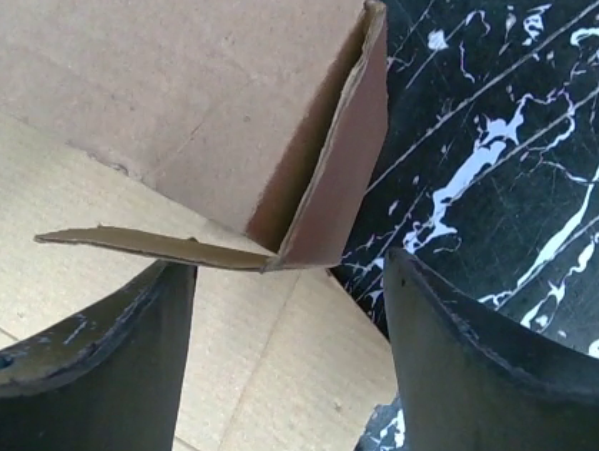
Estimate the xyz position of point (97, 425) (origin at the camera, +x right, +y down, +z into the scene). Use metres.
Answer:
(-0.027, 0.027, 0.077)

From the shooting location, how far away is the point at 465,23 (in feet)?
0.585

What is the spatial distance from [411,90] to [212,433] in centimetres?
14.3

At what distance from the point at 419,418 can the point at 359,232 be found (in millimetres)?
89

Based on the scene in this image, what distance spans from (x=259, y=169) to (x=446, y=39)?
0.113 meters

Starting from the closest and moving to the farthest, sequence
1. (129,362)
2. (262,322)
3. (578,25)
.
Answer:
(129,362) → (578,25) → (262,322)

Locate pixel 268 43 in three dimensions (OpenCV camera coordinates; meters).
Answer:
(-0.006, -0.033, 0.099)

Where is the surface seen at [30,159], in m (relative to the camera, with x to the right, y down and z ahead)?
(-0.108, -0.026, 0.221)

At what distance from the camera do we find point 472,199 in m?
0.184

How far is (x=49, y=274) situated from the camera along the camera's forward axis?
0.224 meters

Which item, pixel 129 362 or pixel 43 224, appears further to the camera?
pixel 43 224

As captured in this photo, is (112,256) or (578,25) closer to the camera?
(578,25)

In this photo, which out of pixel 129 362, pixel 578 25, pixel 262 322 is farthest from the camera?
pixel 262 322

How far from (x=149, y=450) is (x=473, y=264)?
12.1 cm

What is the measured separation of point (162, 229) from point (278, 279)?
4.8cm

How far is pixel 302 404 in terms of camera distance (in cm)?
20.3

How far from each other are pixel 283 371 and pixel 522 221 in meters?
0.097

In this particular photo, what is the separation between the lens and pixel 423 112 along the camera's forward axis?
18.4 cm

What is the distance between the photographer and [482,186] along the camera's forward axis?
0.598 ft

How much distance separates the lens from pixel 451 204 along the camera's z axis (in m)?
0.185

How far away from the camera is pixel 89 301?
220 millimetres

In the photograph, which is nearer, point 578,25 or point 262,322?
point 578,25

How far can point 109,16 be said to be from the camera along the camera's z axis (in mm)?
106
